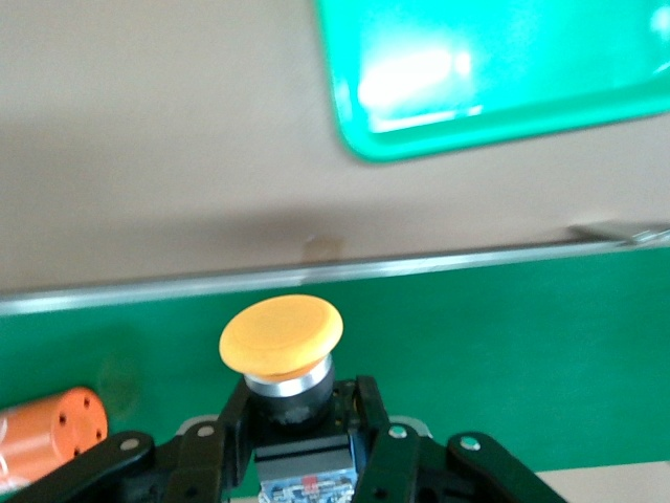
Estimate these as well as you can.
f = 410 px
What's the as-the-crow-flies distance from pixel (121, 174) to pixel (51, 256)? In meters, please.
0.086 meters
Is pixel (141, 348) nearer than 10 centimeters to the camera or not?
nope
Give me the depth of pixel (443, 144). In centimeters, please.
26.6 centimeters
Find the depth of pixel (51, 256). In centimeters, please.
30.5 centimeters
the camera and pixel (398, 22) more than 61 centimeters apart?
nope
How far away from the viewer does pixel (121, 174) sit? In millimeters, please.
291 millimeters
